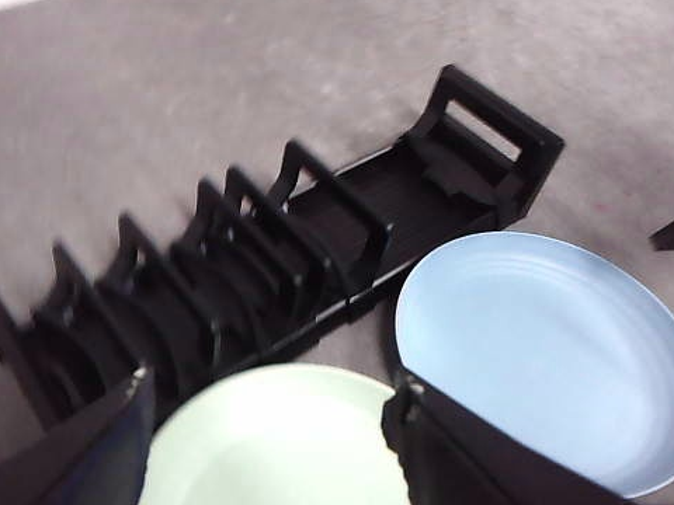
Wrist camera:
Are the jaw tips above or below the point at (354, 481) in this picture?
In the picture, the jaw tips are above the point at (354, 481).

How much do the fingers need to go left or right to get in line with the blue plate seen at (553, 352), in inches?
My estimate is 7.8 inches to the right.

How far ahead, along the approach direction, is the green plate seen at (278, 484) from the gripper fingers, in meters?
0.205 meters ahead.

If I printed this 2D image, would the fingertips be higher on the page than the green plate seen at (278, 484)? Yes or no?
Yes.

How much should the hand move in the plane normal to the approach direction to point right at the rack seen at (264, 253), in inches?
The gripper should go 0.3 inches to the left and 2.7 inches down.

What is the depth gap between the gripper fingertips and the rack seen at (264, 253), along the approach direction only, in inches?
About 11.2 inches along the axis.

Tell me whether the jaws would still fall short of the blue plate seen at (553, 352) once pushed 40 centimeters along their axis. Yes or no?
no

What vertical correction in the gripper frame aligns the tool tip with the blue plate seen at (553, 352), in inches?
You'd move 5.9 inches down.

